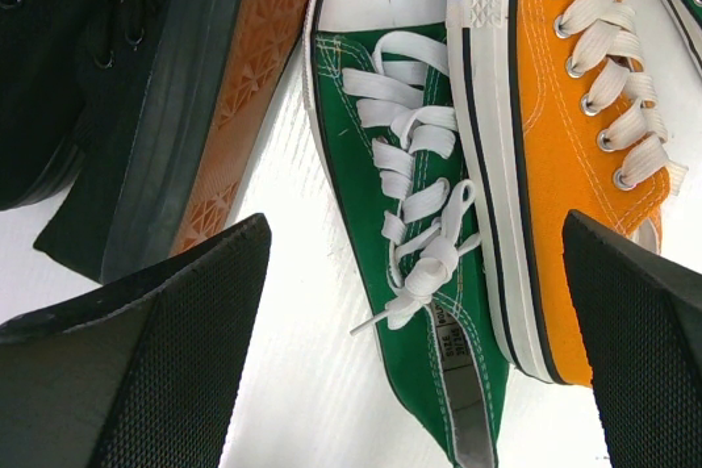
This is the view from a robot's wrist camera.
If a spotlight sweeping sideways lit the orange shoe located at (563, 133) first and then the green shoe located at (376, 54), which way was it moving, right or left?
Left.
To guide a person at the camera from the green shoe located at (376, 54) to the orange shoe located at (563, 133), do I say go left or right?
Right.
